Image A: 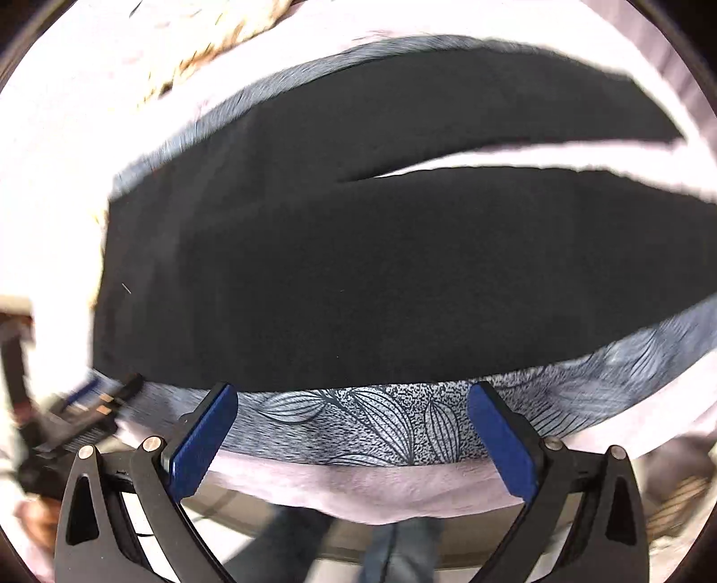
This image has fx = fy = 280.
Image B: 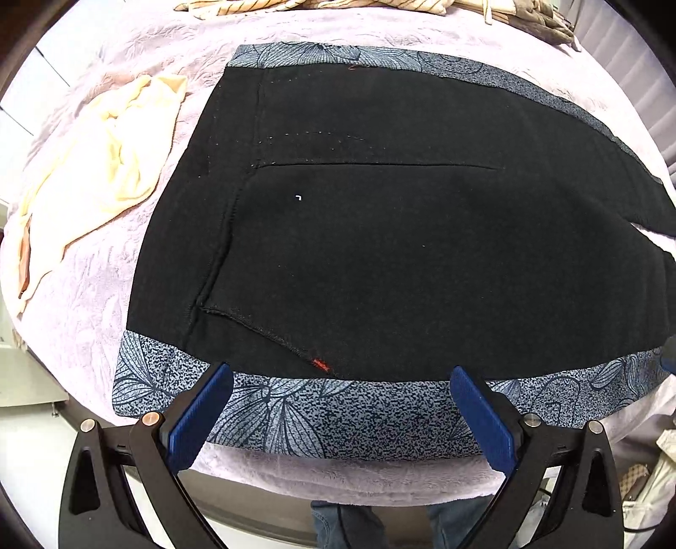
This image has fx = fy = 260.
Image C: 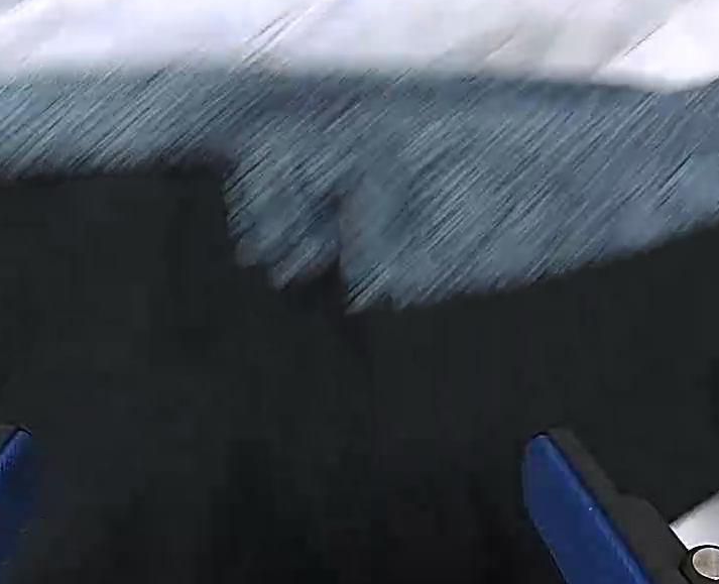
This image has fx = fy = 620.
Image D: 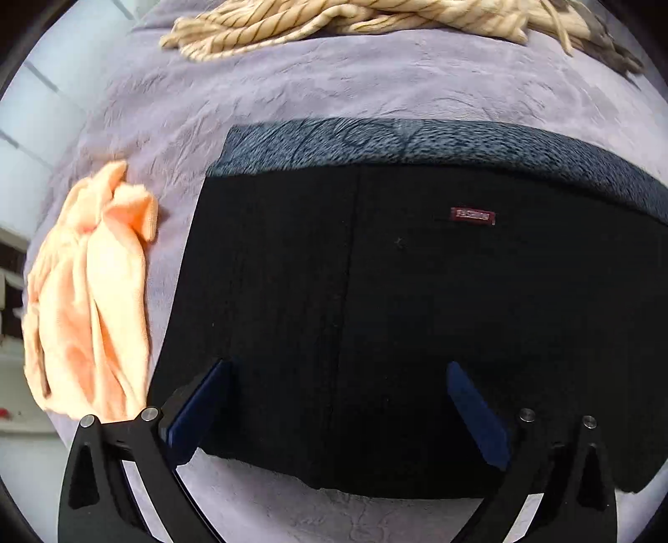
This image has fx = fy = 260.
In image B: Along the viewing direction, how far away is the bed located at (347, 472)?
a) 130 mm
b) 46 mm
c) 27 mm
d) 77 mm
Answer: a) 130 mm
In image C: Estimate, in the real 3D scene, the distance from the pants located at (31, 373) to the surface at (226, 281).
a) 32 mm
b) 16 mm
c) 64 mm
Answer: c) 64 mm
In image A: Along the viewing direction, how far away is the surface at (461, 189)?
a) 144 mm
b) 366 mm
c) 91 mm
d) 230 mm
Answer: a) 144 mm
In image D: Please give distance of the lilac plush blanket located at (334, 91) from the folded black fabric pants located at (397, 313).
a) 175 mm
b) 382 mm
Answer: a) 175 mm
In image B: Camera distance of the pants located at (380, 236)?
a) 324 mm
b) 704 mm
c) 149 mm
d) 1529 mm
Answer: c) 149 mm
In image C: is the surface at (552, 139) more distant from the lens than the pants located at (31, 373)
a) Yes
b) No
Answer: a) Yes
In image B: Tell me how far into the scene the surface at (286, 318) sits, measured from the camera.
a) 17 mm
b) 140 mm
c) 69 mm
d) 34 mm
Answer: b) 140 mm
